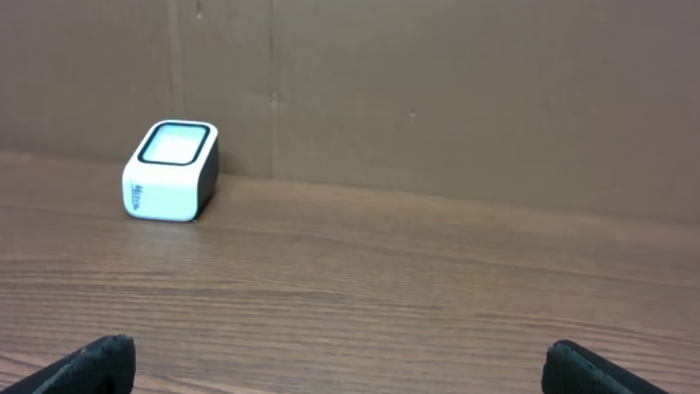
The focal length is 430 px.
Query: For my depth test, please say which of the spot at (225, 107) and the spot at (292, 393) is the farther object.
(A) the spot at (225, 107)
(B) the spot at (292, 393)
Result: A
Query: For my depth test, please say which of the spot at (465, 290) and the spot at (300, 60) is the farther object.
(A) the spot at (465, 290)
(B) the spot at (300, 60)
Result: B
Query: For my depth test, please say which of the spot at (652, 124) and the spot at (659, 289) is the farther object.
(A) the spot at (659, 289)
(B) the spot at (652, 124)
Result: B
Query: What's the depth to the spot at (312, 156)?
(A) 0.900 m
(B) 0.630 m
(C) 0.308 m
(D) 0.441 m
Result: B
Query: Estimate the real-world distance between the spot at (652, 124) and the spot at (659, 289).
(A) 0.226 m
(B) 0.625 m
(C) 0.376 m
(D) 0.136 m
Result: A
